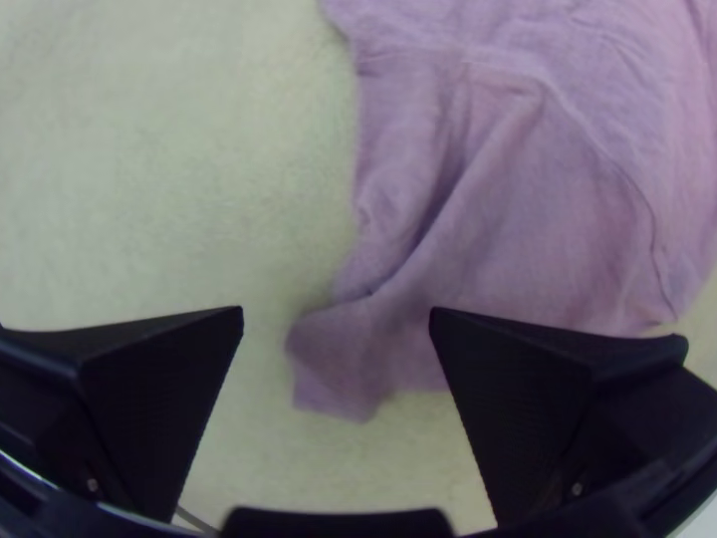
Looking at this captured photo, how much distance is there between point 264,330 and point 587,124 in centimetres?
16.1

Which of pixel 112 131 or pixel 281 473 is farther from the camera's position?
pixel 281 473

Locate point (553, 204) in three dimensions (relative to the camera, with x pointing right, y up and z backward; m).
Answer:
(0.078, 0.023, -0.118)

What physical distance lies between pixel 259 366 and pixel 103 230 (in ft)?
0.336

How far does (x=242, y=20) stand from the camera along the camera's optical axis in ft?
0.355

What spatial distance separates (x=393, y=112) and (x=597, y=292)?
0.117 meters

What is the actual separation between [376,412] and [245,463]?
8.3 cm

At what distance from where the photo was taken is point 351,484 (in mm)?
157

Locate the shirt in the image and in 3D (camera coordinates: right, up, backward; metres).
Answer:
[509, 199], at (0.058, 0.025, -0.119)

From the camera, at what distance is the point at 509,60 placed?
10.6 cm

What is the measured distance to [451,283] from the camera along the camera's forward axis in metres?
0.127

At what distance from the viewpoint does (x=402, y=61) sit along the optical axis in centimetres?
11.0

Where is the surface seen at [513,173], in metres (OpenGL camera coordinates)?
(0.059, 0.034, -0.117)

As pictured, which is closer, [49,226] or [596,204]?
[596,204]

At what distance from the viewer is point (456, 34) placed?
105mm

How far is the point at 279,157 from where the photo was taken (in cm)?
12.2

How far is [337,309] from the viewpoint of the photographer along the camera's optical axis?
0.131 meters
